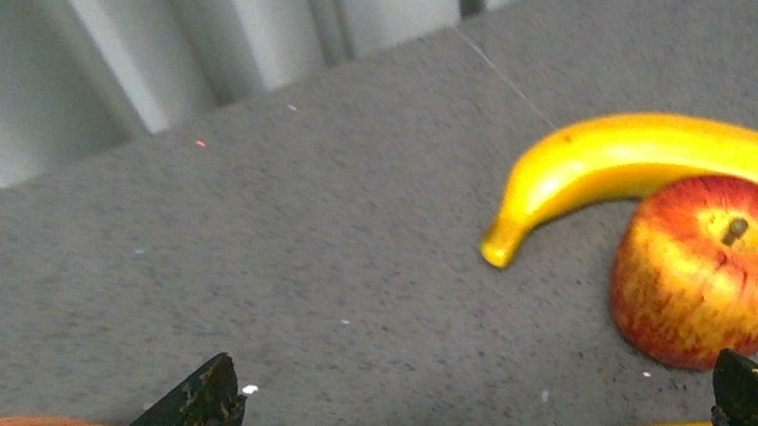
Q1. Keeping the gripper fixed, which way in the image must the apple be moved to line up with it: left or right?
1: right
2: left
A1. 2

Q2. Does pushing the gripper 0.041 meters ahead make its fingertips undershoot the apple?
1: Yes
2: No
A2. 1

